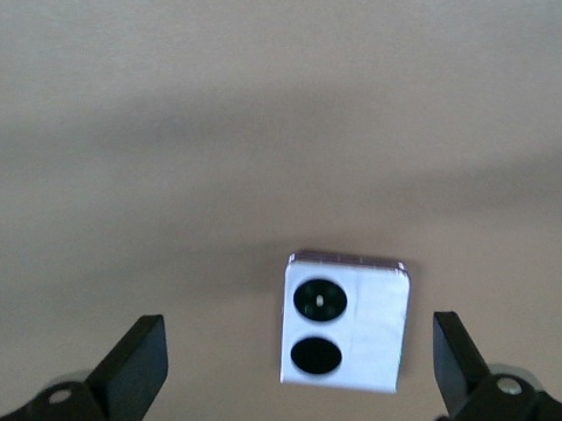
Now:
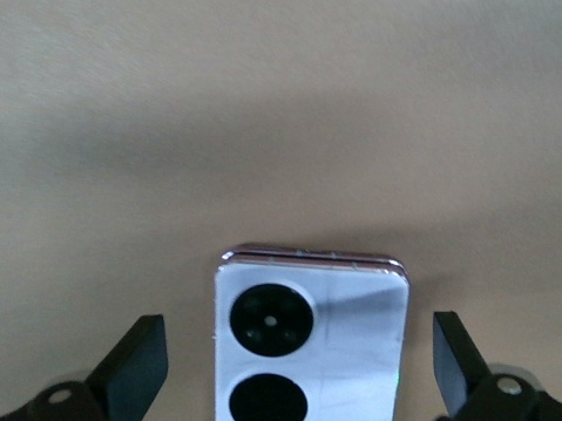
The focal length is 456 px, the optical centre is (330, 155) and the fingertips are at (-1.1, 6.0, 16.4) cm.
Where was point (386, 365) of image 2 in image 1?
[394, 334]
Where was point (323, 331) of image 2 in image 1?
[353, 309]
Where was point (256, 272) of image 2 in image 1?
[311, 270]
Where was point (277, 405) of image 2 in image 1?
[323, 356]
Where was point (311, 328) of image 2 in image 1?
[345, 306]
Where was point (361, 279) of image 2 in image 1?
[379, 277]
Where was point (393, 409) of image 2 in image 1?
[399, 364]
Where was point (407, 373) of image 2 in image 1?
[408, 341]
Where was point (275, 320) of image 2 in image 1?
[322, 301]
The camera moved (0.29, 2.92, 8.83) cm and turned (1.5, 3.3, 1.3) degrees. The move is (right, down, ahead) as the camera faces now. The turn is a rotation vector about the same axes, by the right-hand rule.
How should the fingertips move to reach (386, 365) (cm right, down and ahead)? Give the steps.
Match in image 1: (394, 334)
Lens distortion: small
Corrected for the turn = (394, 334) rotated by (-1.5, -3.3, -1.3) degrees = (372, 345)
Disparity in y = 345 − 365 = -20 px
Pixels from centre = 345 − 155 = 190 px
Depth = (focal length × move down − pixels from centre × move ahead) / disparity = (456 × 2.92 − 190 × 8.83) / (-20) = (1331.52 − 1677.7) / (-20) = -346.18 / (-20) = 17.3 cm
Right of the camera = (x − centre x) × depth / focal length = (386 − 330) × 17.3 / 456 = 2.1 cm
Down from the camera = (y − centre y) × depth / focal length = (365 − 155) × 17.3 / 456 = 8.0 cm
Offset = (right, down, depth) − fingertips = (2.1, 8.0, 17.3) − (-1.1, 6.0, 16.4) = (3.2, 2.0, 0.9) cm
Is that point where the fingertips would close? no
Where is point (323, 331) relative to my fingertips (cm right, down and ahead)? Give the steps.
Match in image 1: (353, 309)
Lens distortion: small
Corrected for the turn = (353, 309) rotated by (-1.5, -3.3, -1.3) degrees = (330, 322)
Disparity in y = 322 − 331 = -9 px, too small to triangulate
Depth by eye ≈ 16.6 cm
Right of the camera = (x − centre x) × depth / focal length = (323 − 330) × 16.6 / 456 = -0.3 cm
Down from the camera = (y − centre y) × depth / focal length = (331 − 155) × 16.6 / 456 = 6.4 cm
Offset = (right, down, depth) − fingertips = (-0.3, 6.4, 16.6) − (-1.1, 6.0, 16.4) = (0.8, 0.4, 0.2) cm
Is that point where the fingertips would close? yes
